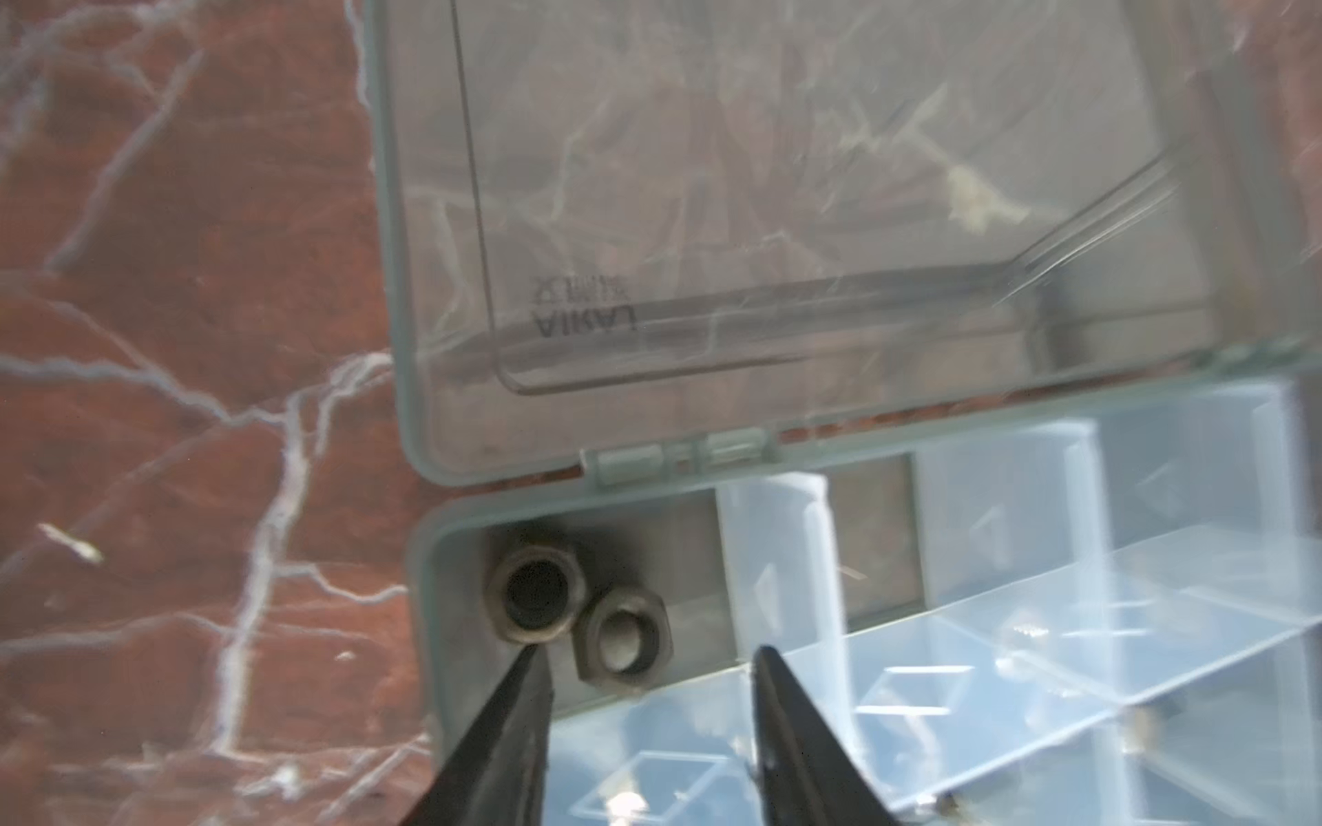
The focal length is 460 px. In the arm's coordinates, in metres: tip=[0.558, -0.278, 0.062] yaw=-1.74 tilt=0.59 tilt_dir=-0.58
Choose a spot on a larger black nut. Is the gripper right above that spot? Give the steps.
Larger black nut: pixel (622, 629)
Where the gripper would land: (620, 614)
Offset right in the picture: about 0.001 m
Offset up in the picture: about -0.006 m
Picture right, in the arm's axes = (cos(yaw), sin(yaw)) = (cos(-1.74), sin(-1.74)) = (-0.168, -0.986)
Picture up, in the arm's axes = (-sin(yaw), cos(yaw)) = (0.986, -0.168)
Move = offset right * picture right + offset up * picture up = 0.001 * (-0.168, -0.986) + (-0.006) * (0.986, -0.168) = (-0.006, 0.000) m
Target = tip + move = (0.558, -0.278) + (-0.006, 0.000) = (0.552, -0.278) m
Length of the move = sqrt((-0.006)^2 + 0.000^2) = 0.006 m
Lined up (within 0.02 m)? 0.006 < 0.02, so yes
